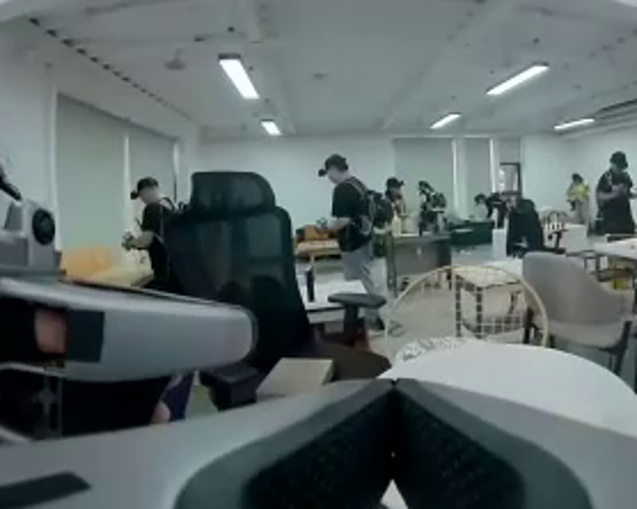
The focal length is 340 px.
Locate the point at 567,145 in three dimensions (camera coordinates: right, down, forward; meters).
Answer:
(4.189, -1.827, 4.706)

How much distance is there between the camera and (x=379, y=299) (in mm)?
1250

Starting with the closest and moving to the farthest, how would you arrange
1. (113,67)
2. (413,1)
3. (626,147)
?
(413,1) → (113,67) → (626,147)

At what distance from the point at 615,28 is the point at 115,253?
6212 mm

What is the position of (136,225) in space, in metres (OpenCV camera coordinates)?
(-2.641, -0.366, 4.934)

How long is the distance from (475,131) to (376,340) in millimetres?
4024

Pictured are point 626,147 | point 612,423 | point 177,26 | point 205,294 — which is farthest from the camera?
point 626,147

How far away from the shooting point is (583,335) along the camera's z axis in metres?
1.020

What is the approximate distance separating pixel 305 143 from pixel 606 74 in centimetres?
478.1

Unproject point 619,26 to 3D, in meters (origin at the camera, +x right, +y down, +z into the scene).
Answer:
(2.843, -2.222, 2.099)

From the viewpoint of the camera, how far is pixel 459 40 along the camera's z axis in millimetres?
2783

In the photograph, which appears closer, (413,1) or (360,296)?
(360,296)

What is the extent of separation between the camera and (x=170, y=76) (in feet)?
12.756

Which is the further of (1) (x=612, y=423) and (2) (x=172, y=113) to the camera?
(2) (x=172, y=113)

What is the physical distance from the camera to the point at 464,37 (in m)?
2.677

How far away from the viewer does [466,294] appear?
80.78 inches

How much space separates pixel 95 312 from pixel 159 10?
10.486 ft

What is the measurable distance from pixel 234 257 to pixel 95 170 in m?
3.780

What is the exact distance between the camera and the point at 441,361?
2.360 ft

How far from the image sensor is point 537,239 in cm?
341.3

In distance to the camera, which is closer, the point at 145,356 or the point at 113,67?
the point at 145,356

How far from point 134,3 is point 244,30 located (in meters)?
0.991

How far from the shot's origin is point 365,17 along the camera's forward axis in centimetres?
261.2
